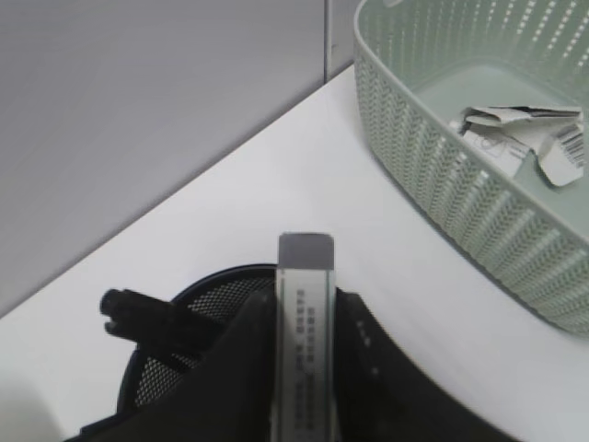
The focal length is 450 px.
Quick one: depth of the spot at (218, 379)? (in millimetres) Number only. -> 78
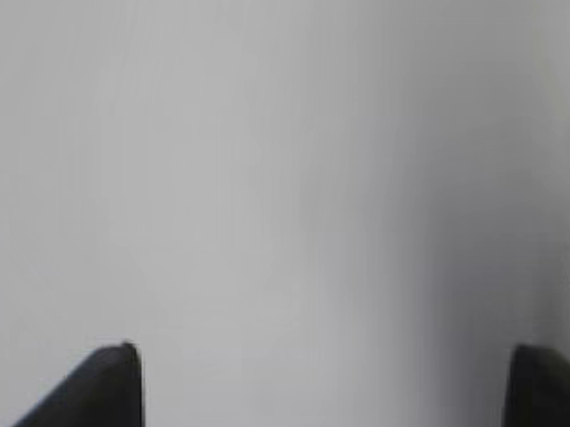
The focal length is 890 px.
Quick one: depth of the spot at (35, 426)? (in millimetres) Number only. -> 97
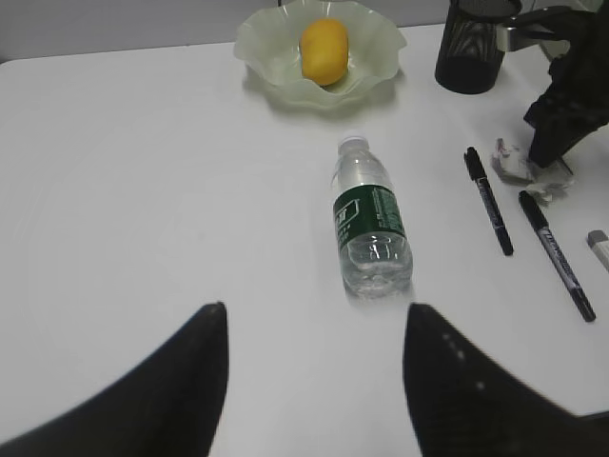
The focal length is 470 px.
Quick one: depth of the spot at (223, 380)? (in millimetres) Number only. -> 113
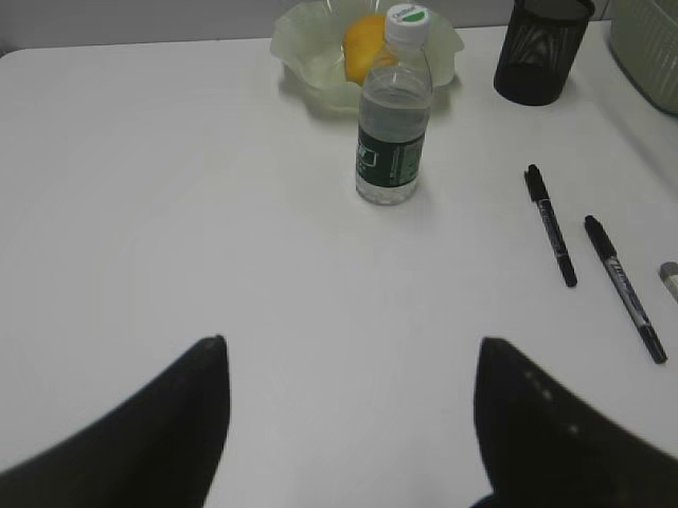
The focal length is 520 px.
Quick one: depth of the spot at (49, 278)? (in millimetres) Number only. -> 425
